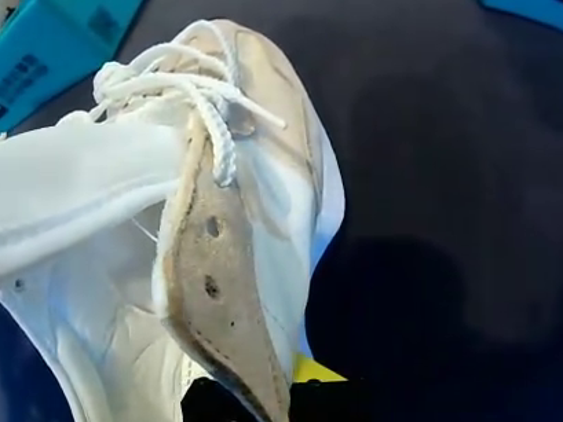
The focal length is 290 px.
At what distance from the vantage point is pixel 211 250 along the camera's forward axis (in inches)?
2.65

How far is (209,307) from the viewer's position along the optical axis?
0.200 ft

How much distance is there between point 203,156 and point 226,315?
0.04m

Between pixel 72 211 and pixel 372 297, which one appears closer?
pixel 72 211

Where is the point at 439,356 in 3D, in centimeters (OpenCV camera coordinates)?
(8.8, 7.8, 12.7)

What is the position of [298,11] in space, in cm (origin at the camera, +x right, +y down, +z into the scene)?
(1.5, -18.4, 22.0)

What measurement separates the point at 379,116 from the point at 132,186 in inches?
5.97

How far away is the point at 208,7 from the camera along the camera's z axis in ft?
0.84

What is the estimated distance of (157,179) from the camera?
0.269 feet

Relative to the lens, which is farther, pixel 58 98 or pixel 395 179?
pixel 58 98

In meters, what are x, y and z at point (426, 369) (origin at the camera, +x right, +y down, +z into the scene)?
(0.080, 0.085, 0.128)

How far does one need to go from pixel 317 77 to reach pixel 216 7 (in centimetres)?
16.8

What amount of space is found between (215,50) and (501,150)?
0.18 meters

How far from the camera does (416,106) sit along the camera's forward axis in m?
0.17

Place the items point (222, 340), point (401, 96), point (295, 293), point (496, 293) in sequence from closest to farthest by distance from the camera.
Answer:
1. point (222, 340)
2. point (295, 293)
3. point (496, 293)
4. point (401, 96)

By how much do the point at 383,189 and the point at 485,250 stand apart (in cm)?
7.2

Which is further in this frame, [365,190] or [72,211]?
[365,190]

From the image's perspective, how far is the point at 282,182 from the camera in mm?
102

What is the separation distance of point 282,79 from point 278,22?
0.15 m

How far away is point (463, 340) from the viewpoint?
0.414 ft

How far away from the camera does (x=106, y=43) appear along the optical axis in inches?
10.19

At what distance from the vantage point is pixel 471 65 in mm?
168

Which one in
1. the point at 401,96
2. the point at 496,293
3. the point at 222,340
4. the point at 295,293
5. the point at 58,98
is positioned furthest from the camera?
the point at 58,98
